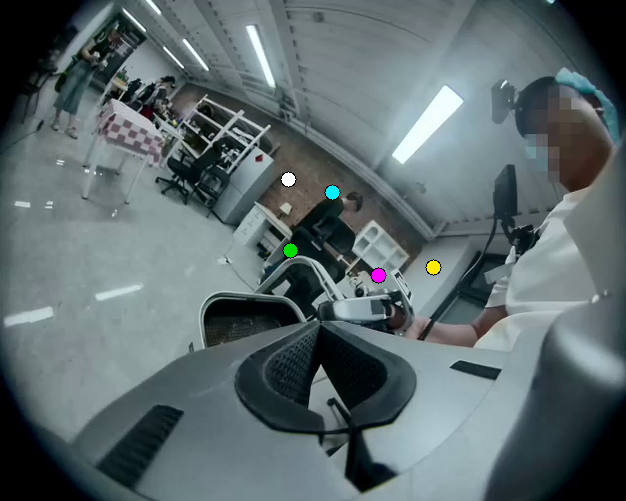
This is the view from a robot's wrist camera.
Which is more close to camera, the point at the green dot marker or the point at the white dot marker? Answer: The point at the green dot marker is closest.
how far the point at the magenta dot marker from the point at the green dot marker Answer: It's about 2.16 m.
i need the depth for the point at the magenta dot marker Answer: It's roughly 2.73 m from the lens.
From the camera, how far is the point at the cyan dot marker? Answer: The point at the cyan dot marker sits about 2.91 m away.
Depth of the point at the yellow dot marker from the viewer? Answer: About 2.13 m.
